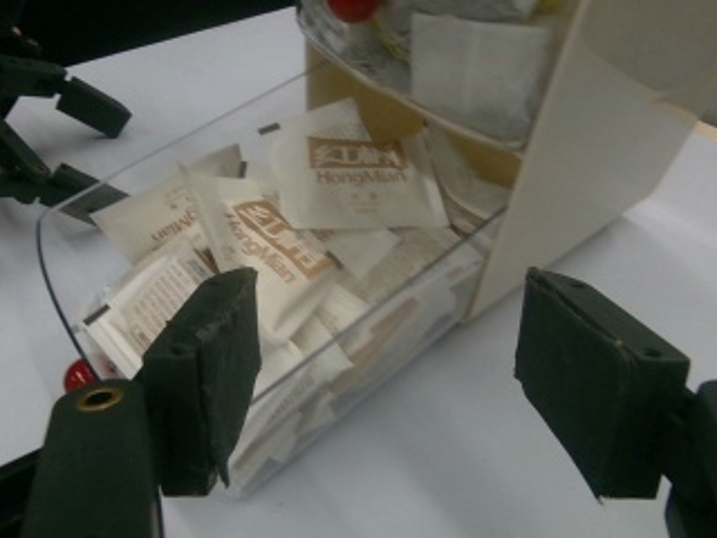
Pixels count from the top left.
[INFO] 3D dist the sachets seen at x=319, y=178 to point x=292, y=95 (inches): 2.0
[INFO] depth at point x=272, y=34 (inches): 17.5
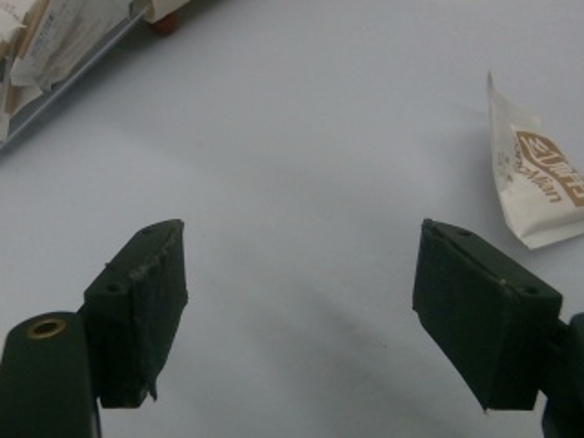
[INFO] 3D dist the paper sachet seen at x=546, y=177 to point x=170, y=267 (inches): 5.4
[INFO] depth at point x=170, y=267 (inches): 3.3
